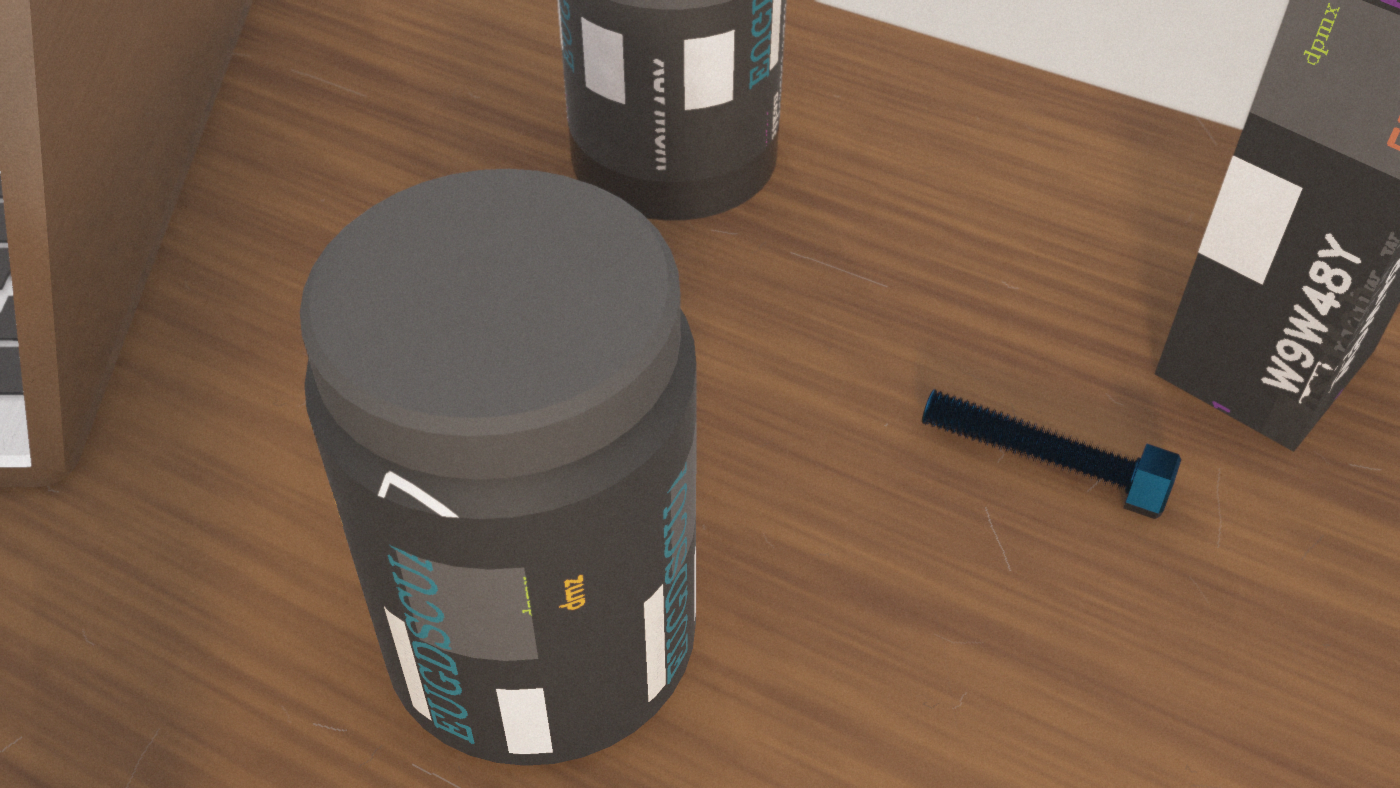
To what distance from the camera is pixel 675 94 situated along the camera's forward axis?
39.0 centimetres

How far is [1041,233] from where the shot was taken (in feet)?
1.38

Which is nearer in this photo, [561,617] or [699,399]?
[561,617]

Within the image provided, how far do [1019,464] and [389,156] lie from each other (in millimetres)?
217

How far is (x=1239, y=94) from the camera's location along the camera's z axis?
1.73 metres

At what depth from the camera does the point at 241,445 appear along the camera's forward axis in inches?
14.41

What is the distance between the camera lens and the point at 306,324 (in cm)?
23.8

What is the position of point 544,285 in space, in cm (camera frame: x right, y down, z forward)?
(-2.7, -1.9, 24.3)

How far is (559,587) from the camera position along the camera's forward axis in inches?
9.98

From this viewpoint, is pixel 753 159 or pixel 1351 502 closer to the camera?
pixel 1351 502

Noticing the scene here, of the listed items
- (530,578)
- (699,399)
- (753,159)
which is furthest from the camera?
(753,159)

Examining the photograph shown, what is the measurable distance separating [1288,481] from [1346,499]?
0.047 ft

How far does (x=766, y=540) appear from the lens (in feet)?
1.14

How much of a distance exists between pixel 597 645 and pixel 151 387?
0.568 feet

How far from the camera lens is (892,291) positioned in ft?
1.33

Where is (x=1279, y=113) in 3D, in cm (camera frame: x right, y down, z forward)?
(12.8, -6.2, 31.3)

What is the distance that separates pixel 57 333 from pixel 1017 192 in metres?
0.27
